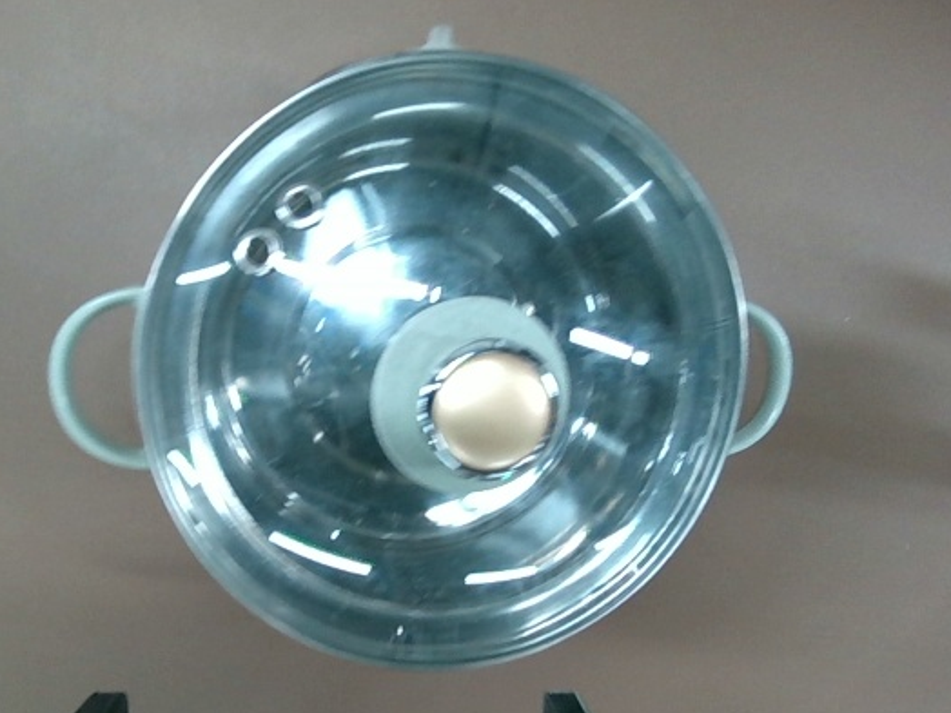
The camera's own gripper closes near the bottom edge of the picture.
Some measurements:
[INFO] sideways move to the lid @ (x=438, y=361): right 1 inch
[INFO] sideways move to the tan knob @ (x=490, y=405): right 2 inches
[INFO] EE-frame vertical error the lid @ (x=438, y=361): up 3 inches
